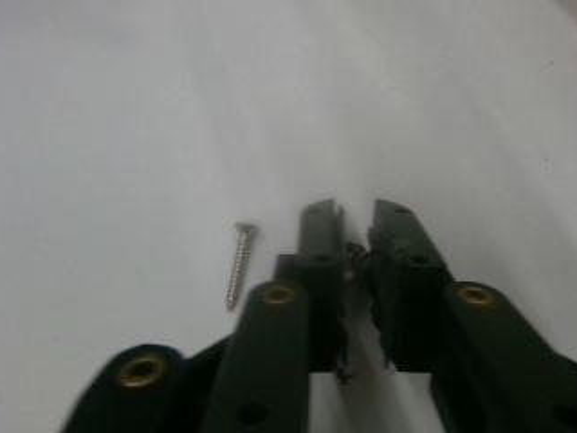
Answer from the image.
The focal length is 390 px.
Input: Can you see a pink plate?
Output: nope
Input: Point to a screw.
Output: column 240, row 266
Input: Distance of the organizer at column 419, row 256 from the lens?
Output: I can't spot any organizer.
